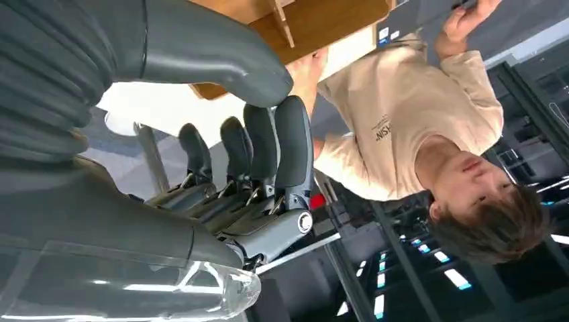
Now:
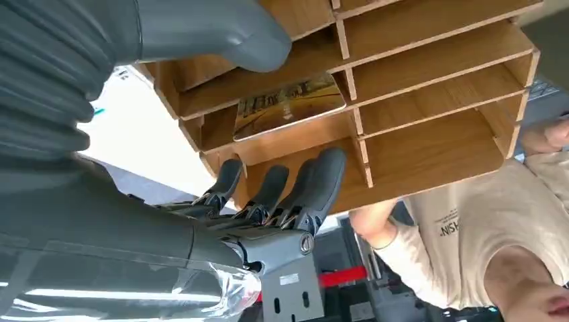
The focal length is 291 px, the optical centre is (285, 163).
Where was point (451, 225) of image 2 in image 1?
[384, 128]
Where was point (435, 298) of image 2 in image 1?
[375, 194]
